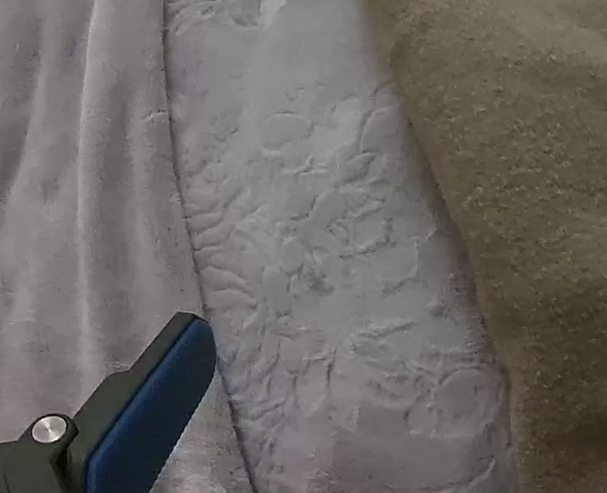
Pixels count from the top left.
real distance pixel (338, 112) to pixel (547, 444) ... 17.2 cm
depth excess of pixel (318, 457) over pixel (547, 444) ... 5.4 cm
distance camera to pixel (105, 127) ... 25.0 cm
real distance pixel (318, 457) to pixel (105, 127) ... 18.7 cm
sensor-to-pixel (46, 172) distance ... 25.7 cm
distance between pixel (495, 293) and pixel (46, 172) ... 22.9 cm
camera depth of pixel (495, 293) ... 18.5 cm
